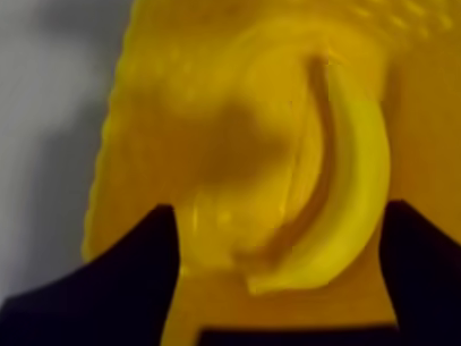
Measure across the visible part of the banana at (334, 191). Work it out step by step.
Physical size ~ 14.0 cm
Opposite edges: (299, 289), (368, 97)
Apparent size = sqrt((368 - 299)**2 + (289 - 97)**2) = 204 px
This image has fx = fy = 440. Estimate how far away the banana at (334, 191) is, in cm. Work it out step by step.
Distance = focal length * physical size / apparent size = 440 * 14.0 / 204 = 30.2 cm
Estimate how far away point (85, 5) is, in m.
0.325
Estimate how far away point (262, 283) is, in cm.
29.1
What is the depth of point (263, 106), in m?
0.300
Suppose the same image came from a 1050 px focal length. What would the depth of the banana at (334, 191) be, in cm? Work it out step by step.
Distance = focal length * physical size / apparent size = 1050 * 14.0 / 204 = 72.1 cm
